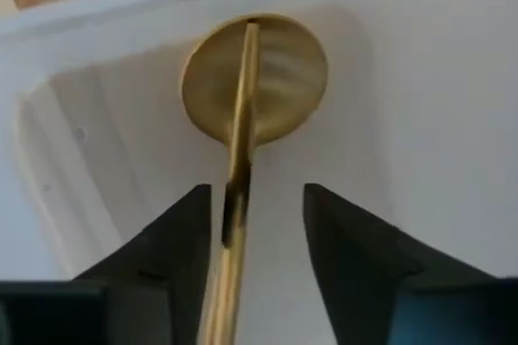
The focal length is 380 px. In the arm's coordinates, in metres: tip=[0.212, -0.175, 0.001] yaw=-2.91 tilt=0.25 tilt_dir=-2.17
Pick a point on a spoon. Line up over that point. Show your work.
Spoon: pixel (251, 98)
Going straight down, the gripper lands at: (252, 191)
Offset right in the image ≈ -0.001 m
Offset up in the image ≈ 0.029 m
Image right, in the arm's axes = (cos(yaw), sin(yaw)) = (cos(-2.91), sin(-2.91)) = (-0.973, -0.230)
Image up, in the arm's axes = (-sin(yaw), cos(yaw)) = (0.230, -0.973)
Move = offset right × image right + offset up × image up = -0.001 × (-0.973, -0.230) + 0.029 × (0.230, -0.973) = (0.008, -0.028) m
New position = tip + move = (0.212, -0.175) + (0.008, -0.028) = (0.220, -0.203) m
Distance to move = √(0.008² + (-0.028)²) = 0.029 m
Already lined up (within 0.02 m)? 0.029 ≥ 0.02, so no
